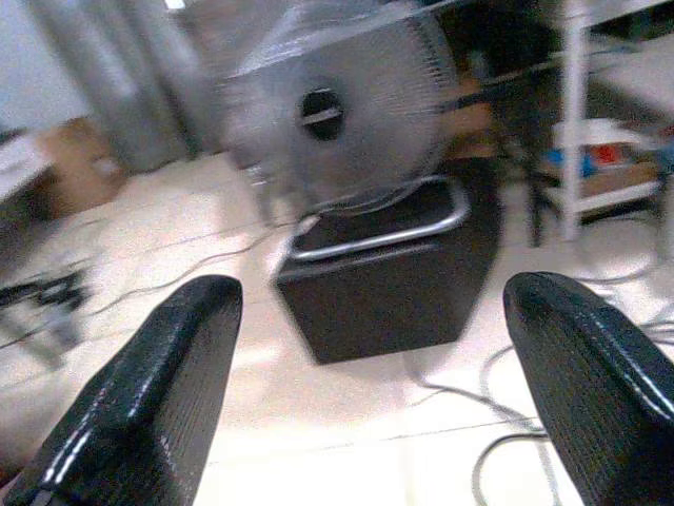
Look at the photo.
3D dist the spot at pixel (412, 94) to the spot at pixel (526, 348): 763 millimeters.
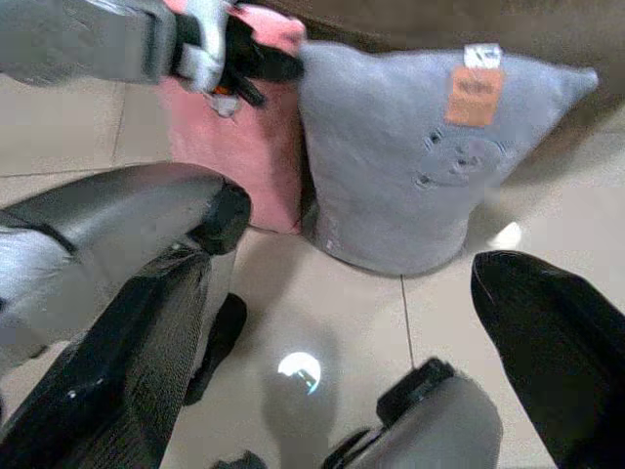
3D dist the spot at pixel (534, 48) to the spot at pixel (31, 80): 451 millimeters.
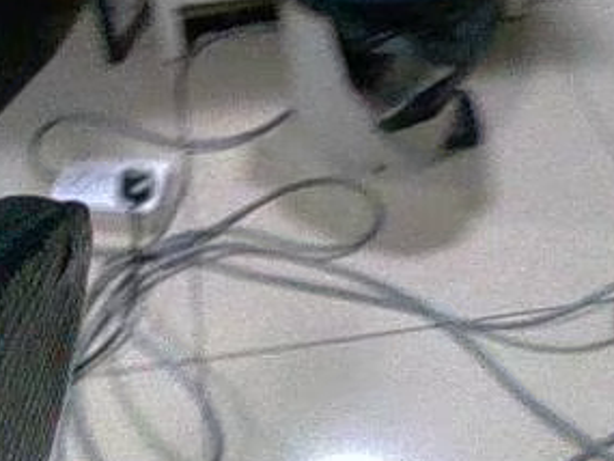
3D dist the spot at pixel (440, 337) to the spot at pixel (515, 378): 91 millimeters.
